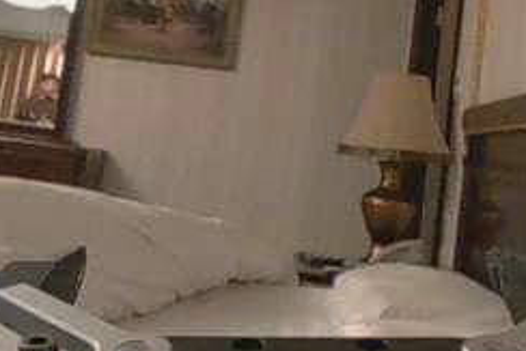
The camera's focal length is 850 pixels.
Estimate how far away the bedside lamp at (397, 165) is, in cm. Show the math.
Physical size ≈ 53.8 cm
Edge pixels: (373, 77), (413, 220)
Apparent size = √((413 - 373)² + (220 - 77)²) = 148 px
Distance from the camera = focal length · physical size / apparent size = 850 · 53.8 / 148 = 309.0 cm
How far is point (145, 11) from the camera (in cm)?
444.6
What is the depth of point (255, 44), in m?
4.423
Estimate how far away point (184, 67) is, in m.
4.415
